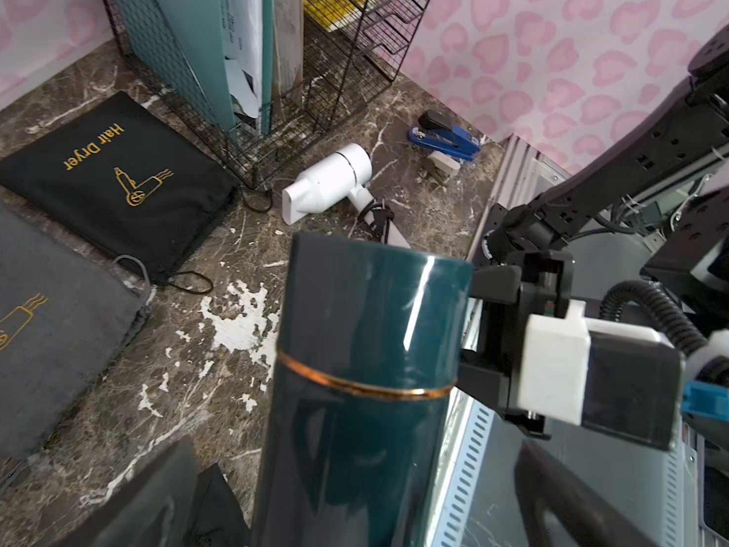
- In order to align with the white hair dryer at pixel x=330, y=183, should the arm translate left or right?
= left
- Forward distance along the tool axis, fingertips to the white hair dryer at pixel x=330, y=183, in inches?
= 17.3
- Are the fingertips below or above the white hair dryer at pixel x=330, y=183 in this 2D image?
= below
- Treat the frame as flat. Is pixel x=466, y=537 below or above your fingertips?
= below
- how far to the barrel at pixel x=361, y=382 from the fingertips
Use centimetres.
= 2.5
